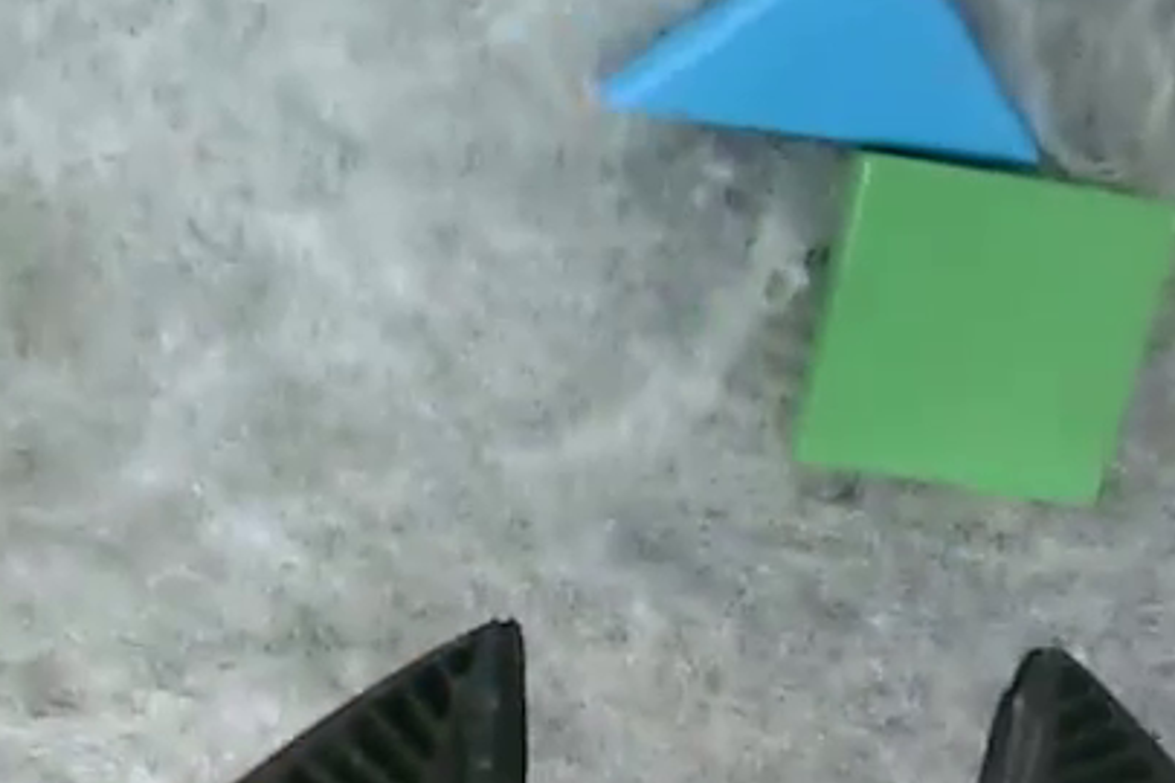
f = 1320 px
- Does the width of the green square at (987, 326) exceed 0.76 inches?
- yes
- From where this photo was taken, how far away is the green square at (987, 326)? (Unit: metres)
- 0.149 metres
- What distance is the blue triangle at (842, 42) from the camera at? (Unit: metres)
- 0.140 metres
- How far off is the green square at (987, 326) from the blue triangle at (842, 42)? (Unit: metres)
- 0.036 metres
